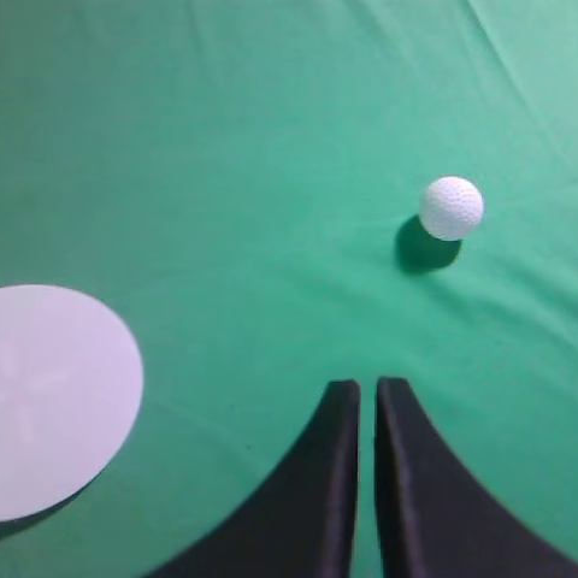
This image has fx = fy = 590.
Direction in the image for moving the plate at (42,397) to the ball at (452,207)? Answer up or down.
up
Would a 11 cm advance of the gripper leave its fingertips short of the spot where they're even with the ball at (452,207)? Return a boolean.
true
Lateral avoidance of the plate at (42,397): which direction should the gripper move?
right
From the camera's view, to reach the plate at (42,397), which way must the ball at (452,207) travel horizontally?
left
